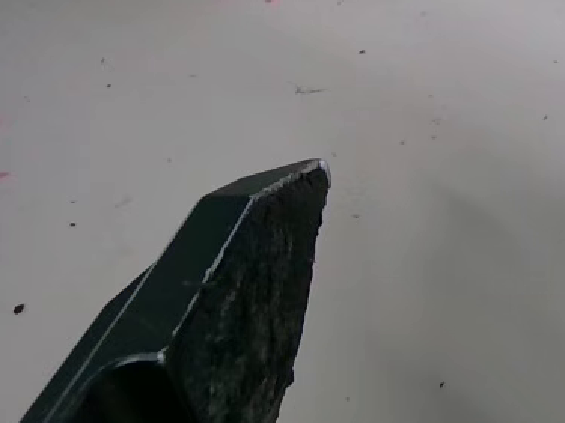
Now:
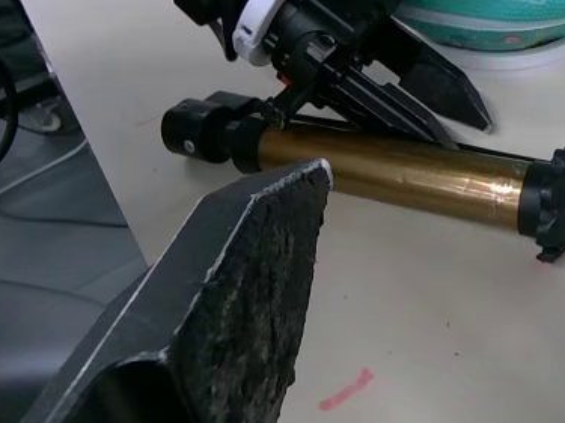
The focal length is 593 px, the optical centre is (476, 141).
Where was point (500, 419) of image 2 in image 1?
[153, 136]
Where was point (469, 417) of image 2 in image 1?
[115, 142]
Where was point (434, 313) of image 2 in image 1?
[87, 52]
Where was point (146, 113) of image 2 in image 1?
out of view
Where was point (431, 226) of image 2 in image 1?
out of view
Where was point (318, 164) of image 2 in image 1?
on the gripper
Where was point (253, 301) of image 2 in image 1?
on the gripper
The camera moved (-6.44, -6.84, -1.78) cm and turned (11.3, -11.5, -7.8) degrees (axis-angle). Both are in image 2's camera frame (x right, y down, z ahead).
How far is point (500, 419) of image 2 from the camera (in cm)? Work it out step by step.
Match in image 1: (153, 136)
Lens distortion: small
Corrected for the turn = (153, 136) rotated by (-11.3, 11.5, 7.8) degrees = (287, 216)
Disparity in x = 287 - 500 = -213 px
Pixels from centre = 287 - 476 = -189 px
Depth = (focal length * move right - pixels from centre * move ahead) / disparity = (593 * (-6.44) - (-189) * (-1.78)) / (-213) = (-3818.92 - 336.42) / (-213) = -4155.34 / (-213) = 19.5 cm
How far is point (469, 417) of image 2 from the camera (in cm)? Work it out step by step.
Match in image 1: (115, 142)
Lens distortion: small
Corrected for the turn = (115, 142) rotated by (-11.3, 11.5, 7.8) degrees = (254, 217)
Disparity in x = 254 - 469 = -215 px
Pixels from centre = 254 - 476 = -222 px
Depth = (focal length * move right - pixels from centre * move ahead) / disparity = (593 * (-6.44) - (-222) * (-1.78)) / (-215) = (-3818.92 - 395.16) / (-215) = -4214.08 / (-215) = 19.6 cm
